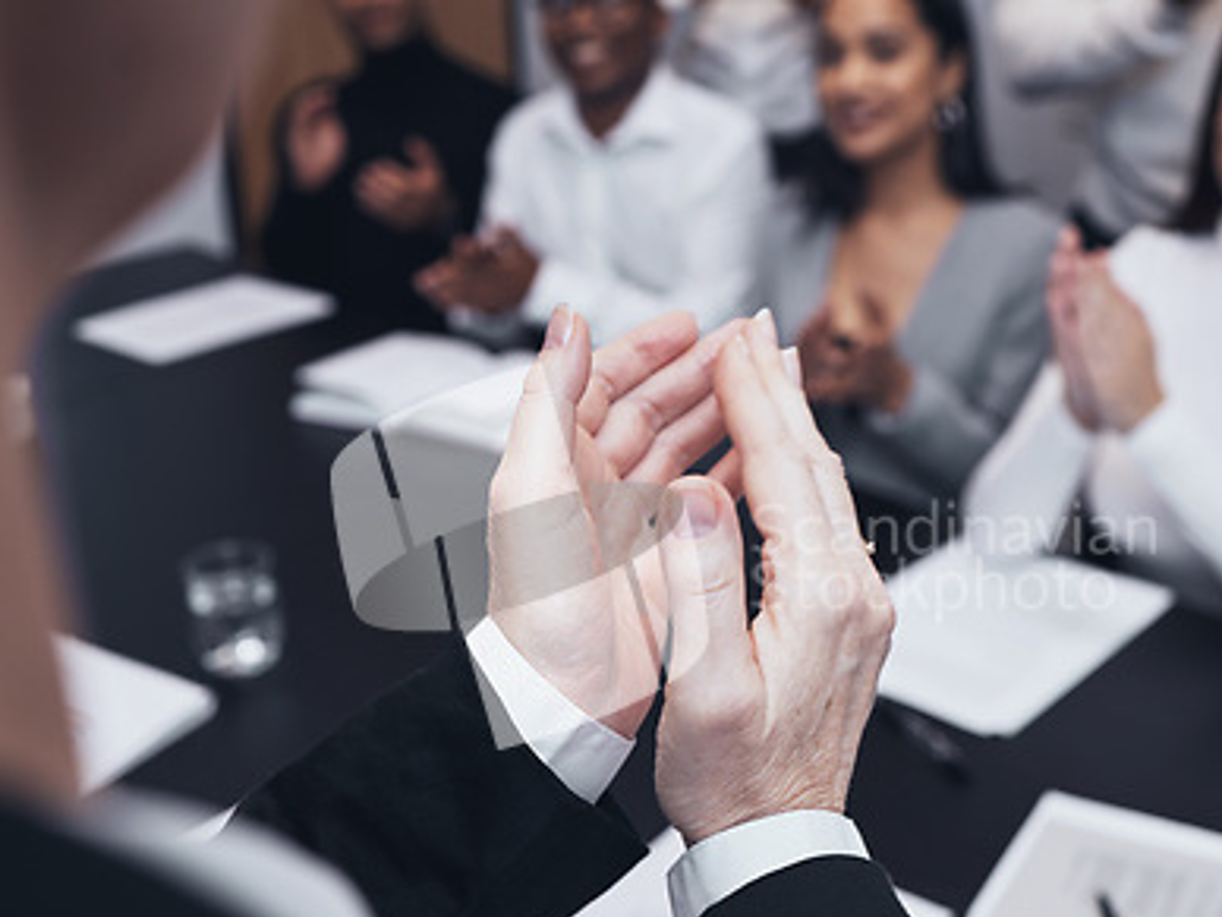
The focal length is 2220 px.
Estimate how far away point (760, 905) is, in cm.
99.0
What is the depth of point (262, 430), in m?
2.078
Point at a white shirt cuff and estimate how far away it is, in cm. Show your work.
Pixel: (754, 858)
Edge pixels: (672, 890), (848, 820)
Size in pixels = √((848 - 672)² + (890 - 820)²) = 189 px
Actual size ≈ 8.7 cm
Distance from the camera = focal length × actual size / size in pixels = 2220 × 8.7 / 189 = 102.2 cm
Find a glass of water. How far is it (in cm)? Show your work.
Pixel: (234, 606)
Edge pixels: (225, 540), (244, 679)
Size in pixels = √((244 - 225)² + (679 - 540)²) = 140 px
Actual size ≈ 10.3 cm
Distance from the camera = focal length × actual size / size in pixels = 2220 × 10.3 / 140 = 163.3 cm
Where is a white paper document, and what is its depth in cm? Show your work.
Pixel: (1006, 634)
Edge pixels: (889, 657), (1170, 600)
Size in pixels = √((1170 - 889)² + (657 - 600)²) = 287 px
Actual size ≈ 21.2 cm
Distance from the camera = focal length × actual size / size in pixels = 2220 × 21.2 / 287 = 164.0 cm
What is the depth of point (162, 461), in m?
2.008
